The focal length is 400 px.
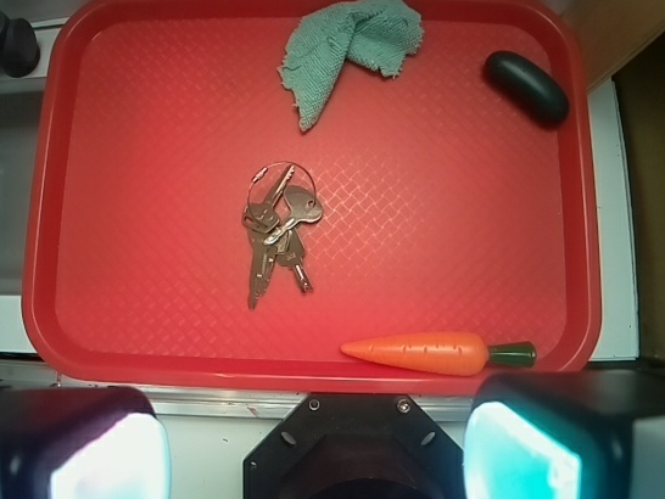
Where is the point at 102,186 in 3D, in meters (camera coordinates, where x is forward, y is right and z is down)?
(0.286, -0.171, -0.048)

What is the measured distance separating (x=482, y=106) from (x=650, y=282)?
178 mm

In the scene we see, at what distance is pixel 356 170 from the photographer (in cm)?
30.0

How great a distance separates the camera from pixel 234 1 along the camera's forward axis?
29.9 cm

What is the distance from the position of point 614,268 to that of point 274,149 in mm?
269

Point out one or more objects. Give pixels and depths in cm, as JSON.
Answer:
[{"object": "cloth", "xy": [351, 45], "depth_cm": 30.6}]

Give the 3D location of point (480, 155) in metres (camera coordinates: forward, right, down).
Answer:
(0.308, 0.111, -0.071)

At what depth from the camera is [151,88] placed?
298mm

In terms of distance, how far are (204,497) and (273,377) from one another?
0.107m

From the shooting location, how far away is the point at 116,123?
0.962 feet

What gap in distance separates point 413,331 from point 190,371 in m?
0.157

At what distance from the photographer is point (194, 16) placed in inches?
11.99

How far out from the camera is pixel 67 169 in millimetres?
286

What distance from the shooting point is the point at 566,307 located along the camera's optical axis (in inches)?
11.62

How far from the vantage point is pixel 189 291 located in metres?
0.281
